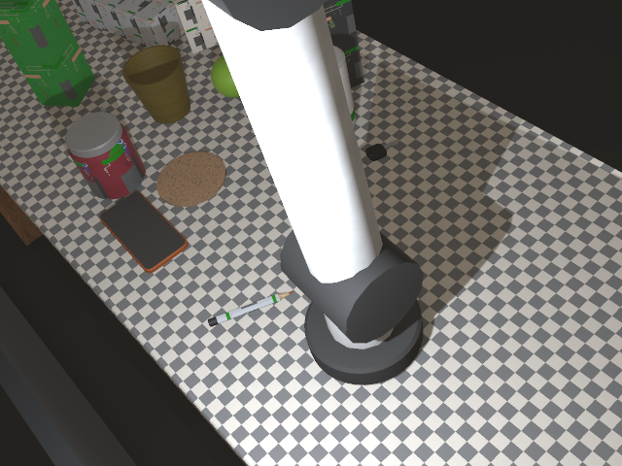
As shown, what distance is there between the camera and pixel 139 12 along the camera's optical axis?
4.191 feet

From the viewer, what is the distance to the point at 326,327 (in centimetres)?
86.6

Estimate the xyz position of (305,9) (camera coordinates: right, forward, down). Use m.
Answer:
(-0.003, 0.478, -0.140)

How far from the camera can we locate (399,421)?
2.683ft

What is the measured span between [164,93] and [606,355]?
2.311 feet

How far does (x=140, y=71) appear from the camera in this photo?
117.5cm

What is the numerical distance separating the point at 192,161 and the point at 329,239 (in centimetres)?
48.8

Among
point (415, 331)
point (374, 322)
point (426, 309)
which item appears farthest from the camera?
point (426, 309)

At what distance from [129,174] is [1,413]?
3.006 ft

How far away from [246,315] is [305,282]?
0.189 metres

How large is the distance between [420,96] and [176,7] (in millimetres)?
416

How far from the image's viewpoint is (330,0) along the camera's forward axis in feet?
3.401

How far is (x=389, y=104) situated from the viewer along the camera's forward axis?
3.690ft

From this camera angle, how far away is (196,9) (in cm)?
122.8

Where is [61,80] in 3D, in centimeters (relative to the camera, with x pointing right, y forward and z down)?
(-39.5, 120.9, -24.2)

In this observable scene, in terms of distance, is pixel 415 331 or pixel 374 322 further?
pixel 415 331

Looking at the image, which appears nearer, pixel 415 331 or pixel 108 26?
pixel 415 331

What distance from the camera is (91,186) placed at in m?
1.087

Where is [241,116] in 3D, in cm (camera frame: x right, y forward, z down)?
(-10.6, 116.6, -17.7)

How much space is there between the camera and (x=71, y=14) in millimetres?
1430

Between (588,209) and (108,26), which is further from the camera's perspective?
(108,26)

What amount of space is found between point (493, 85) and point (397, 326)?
1.393 metres

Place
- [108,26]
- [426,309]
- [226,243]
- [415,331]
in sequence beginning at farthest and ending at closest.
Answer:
[108,26], [226,243], [426,309], [415,331]
